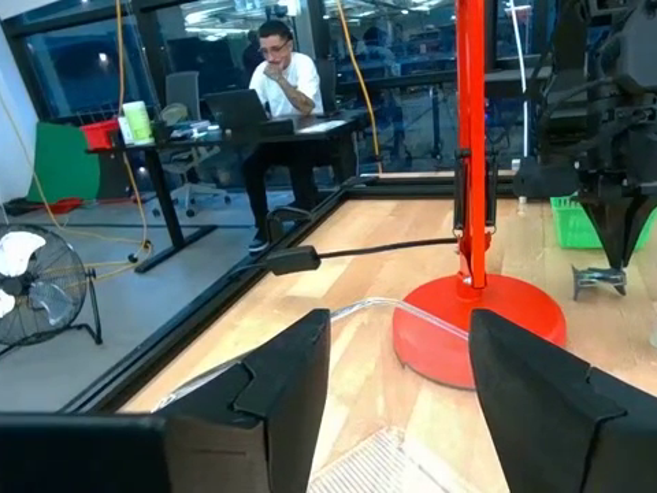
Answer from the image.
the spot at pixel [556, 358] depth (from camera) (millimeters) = 75
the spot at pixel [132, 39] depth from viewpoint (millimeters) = 3682
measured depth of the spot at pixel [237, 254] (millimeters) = 2985
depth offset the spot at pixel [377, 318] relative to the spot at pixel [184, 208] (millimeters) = -3286
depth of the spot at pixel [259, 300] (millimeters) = 529
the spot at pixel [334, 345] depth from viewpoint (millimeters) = 425
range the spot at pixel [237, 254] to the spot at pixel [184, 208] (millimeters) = 1025
